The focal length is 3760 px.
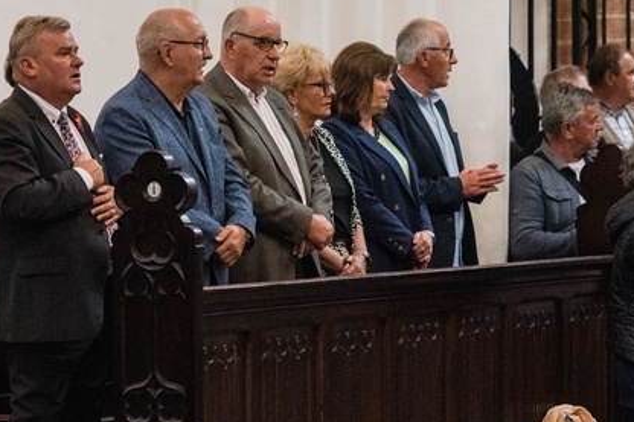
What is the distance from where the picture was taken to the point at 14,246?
10606 millimetres

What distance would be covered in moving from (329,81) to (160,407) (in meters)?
3.20

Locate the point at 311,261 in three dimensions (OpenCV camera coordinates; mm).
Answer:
(-18, 173, 12917)

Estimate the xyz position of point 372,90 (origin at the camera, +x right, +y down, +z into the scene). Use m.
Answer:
(0.20, -0.43, 13.35)

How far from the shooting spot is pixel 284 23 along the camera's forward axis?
15.7 m

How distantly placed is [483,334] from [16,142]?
289 centimetres

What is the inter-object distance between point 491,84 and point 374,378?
3670 millimetres

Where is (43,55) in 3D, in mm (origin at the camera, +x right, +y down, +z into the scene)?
(-788, -448, 10840)

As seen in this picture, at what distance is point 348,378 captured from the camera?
11.7 m

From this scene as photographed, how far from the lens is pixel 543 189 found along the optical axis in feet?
47.8

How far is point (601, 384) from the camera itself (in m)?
14.4

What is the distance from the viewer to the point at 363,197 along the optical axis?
43.4 feet

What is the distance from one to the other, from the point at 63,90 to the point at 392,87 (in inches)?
129

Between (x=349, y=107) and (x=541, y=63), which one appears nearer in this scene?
(x=349, y=107)

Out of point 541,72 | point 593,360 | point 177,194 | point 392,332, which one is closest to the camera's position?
point 177,194

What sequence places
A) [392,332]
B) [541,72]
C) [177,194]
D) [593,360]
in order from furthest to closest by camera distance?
[541,72] > [593,360] > [392,332] > [177,194]

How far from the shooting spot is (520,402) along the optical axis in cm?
1343

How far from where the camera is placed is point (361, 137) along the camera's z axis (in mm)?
13408

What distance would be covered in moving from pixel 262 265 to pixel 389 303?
450 mm

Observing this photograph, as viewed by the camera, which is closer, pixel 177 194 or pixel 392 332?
pixel 177 194

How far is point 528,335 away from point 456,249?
2.91ft

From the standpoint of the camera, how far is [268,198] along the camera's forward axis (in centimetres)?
1207

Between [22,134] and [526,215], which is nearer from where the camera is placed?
[22,134]
